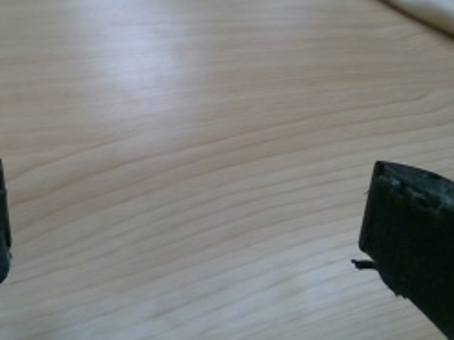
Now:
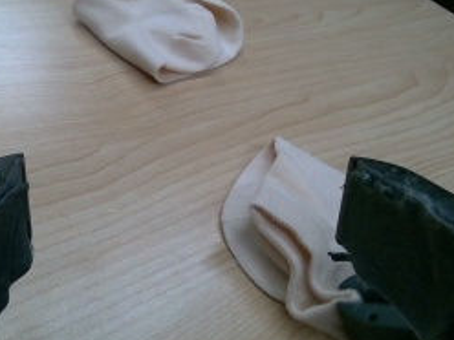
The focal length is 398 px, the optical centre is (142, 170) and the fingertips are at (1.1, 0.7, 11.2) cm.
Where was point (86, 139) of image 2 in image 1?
[414, 85]
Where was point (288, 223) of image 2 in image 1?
out of view
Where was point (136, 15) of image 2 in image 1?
out of view
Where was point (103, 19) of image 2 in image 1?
out of view
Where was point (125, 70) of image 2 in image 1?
[424, 30]
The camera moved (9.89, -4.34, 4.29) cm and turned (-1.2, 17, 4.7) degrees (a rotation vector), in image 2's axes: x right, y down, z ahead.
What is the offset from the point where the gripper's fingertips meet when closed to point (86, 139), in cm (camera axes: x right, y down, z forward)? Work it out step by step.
In image 1: (414, 85)
Lens distortion: small
Without the rotation = (414, 85) rotated by (1.2, -17, -4.7) degrees = (260, 73)
Parallax in x = 260 − 86 = 174 px
Pixels from centre = 260 − 142 = 118 px
Depth = (focal length × move right − pixels from centre × move ahead) ÷ parallax = (398 × 9.89 − 118 × 4.29) ÷ 174 = (3936.22 − 506.22) ÷ 174 = 3430 ÷ 174 = 19.7 cm
Right of the camera = (x − centre x) × depth ÷ focal length = (86 − 142) × 19.7 ÷ 398 = -2.8 cm
Down from the camera = (y − centre y) × depth ÷ focal length = (139 − 170) × 19.7 ÷ 398 = -1.5 cm
From the fingertips = (right, down, depth) − fingertips = (-2.8, -1.5, 19.7) − (1.1, 0.7, 11.2) = (-3.9, -2.2, 8.5) cm
Would the fingertips close on that exact spot? no
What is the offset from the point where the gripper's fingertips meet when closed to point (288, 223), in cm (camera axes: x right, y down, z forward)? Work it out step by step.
In image 1: out of view, so can't triangulate
Depth ≈ 15.5 cm
Right of the camera = (x − centre x) × depth ÷ focal length = (288 − 142) × 15.5 ÷ 398 = 5.7 cm
Down from the camera = (y − centre y) × depth ÷ focal length = (223 − 170) × 15.5 ÷ 398 = 2.1 cm
From the fingertips = (right, down, depth) − fingertips = (5.7, 2.1, 15.5) − (1.1, 0.7, 11.2) = (4.6, 1.4, 4.3) cm
Would the fingertips close on that exact spot? no
